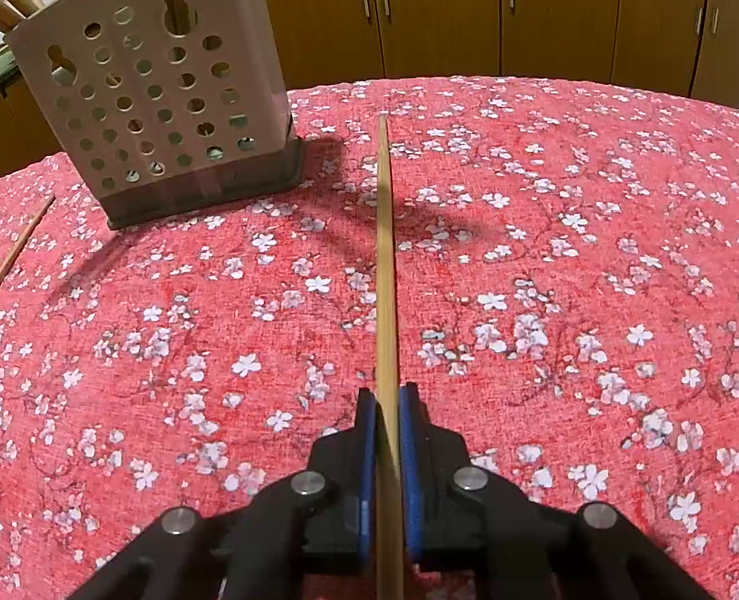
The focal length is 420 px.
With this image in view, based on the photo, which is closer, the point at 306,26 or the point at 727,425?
the point at 727,425

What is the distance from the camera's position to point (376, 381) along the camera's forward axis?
0.133 meters

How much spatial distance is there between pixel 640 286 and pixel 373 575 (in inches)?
5.76

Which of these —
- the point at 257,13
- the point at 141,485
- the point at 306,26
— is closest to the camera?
the point at 141,485

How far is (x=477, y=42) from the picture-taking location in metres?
1.105

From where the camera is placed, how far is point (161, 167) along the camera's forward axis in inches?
7.95

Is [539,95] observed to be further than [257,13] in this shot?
Yes

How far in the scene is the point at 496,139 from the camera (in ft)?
0.746

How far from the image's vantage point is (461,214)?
0.187m

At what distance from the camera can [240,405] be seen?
138 mm

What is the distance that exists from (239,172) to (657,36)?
1.553m

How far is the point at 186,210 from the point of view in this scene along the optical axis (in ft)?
0.723

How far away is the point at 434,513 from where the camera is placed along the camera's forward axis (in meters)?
0.072

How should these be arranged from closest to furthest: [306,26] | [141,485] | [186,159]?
[141,485], [186,159], [306,26]

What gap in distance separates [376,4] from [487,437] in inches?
50.65

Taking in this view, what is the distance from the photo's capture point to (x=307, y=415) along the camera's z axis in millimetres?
133

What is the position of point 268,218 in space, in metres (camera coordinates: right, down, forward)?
(-0.051, -0.041, 0.204)

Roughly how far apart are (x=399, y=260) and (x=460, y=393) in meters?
0.065

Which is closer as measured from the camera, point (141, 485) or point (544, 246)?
point (141, 485)

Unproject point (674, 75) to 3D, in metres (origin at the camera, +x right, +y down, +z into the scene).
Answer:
(1.116, -0.833, 1.071)

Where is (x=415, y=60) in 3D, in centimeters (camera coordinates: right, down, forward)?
(13.7, -75.6, 116.5)

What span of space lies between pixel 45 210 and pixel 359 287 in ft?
0.976

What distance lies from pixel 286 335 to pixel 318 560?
0.324 feet
